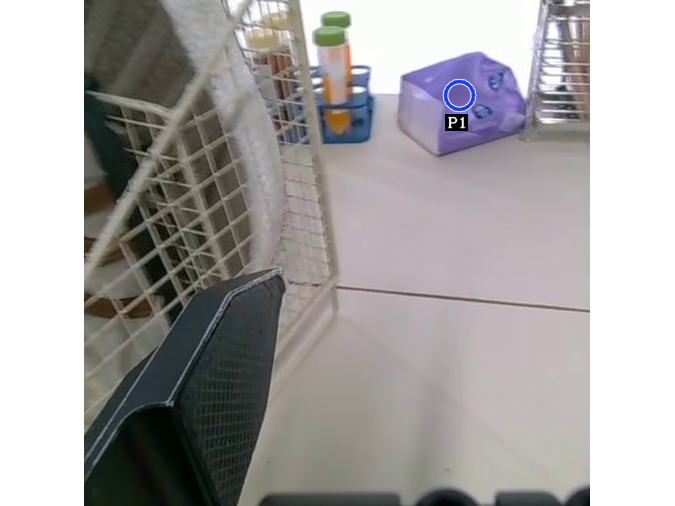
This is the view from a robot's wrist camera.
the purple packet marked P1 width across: 9.9 cm
